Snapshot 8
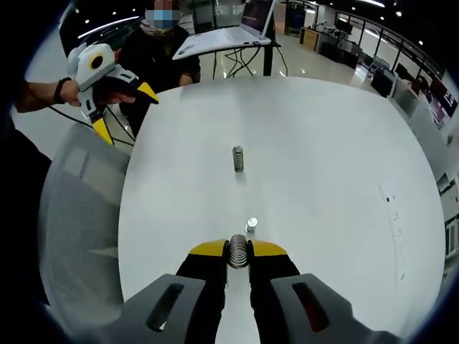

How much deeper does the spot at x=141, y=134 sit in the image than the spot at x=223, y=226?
about 4.4 inches
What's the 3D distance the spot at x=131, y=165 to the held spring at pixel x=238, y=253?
about 12.3 inches
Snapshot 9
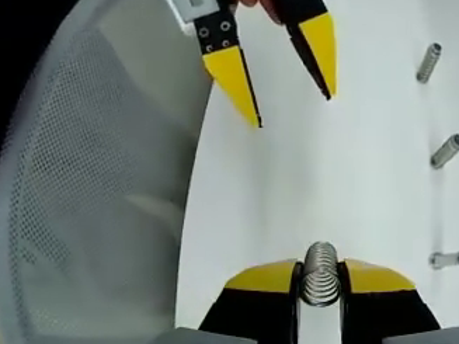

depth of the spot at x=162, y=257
about 14.0 inches
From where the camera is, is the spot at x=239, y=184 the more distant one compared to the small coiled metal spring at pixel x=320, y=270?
yes
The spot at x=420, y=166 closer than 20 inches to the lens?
yes
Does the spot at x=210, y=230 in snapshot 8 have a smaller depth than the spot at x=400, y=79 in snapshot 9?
yes
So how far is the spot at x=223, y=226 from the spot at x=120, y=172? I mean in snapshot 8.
about 10.5 inches
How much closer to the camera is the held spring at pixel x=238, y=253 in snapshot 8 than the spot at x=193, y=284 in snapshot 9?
7.0 inches
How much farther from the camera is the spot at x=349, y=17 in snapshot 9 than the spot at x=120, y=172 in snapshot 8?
2.3 inches
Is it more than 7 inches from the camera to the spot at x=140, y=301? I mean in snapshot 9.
yes
